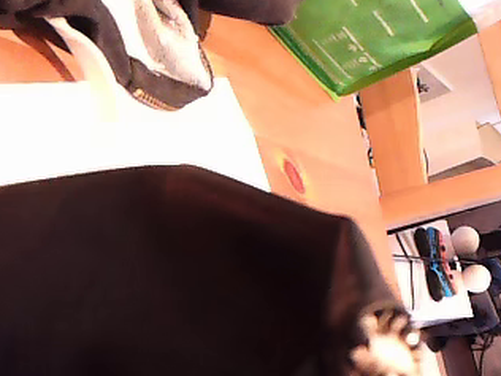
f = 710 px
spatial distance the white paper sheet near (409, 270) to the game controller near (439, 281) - 155 mm
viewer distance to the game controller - 1924 mm
